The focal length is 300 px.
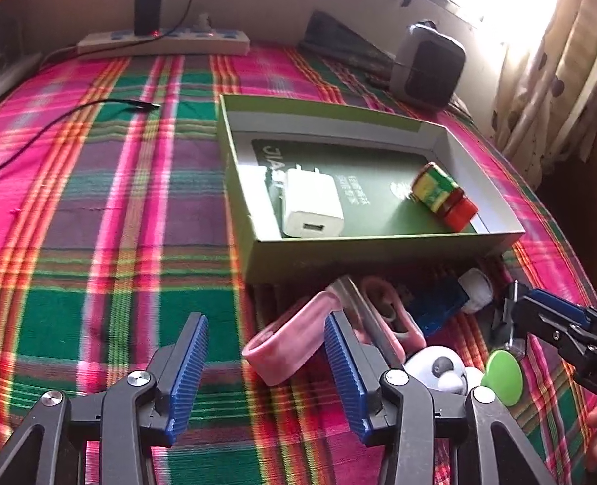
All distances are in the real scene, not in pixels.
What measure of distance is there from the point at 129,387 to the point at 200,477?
60 mm

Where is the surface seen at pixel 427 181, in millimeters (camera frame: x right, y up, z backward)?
(103, 48, -225)

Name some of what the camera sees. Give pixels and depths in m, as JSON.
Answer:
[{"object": "power strip", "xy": [164, 41], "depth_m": 0.324}, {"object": "green disc", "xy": [504, 372], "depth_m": 0.124}, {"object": "white charger", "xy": [312, 207], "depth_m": 0.169}]

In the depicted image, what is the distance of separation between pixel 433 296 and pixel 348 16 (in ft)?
1.75

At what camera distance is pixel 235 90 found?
0.29 meters

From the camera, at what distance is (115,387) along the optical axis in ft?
0.21

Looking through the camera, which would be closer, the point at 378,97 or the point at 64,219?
the point at 64,219

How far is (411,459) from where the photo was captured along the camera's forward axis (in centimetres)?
5.0

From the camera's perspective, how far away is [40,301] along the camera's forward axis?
11.0 cm

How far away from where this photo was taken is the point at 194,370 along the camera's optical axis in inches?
3.60

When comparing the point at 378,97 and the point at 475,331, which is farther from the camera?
the point at 378,97

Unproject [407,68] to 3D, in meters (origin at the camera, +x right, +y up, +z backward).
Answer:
(0.167, 0.253, -0.377)

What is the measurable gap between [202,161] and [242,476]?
194 mm

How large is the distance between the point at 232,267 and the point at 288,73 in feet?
1.05

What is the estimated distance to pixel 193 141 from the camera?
0.22 meters

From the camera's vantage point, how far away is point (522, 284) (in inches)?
7.28

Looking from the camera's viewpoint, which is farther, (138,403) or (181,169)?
(181,169)

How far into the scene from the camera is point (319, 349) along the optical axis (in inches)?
5.57
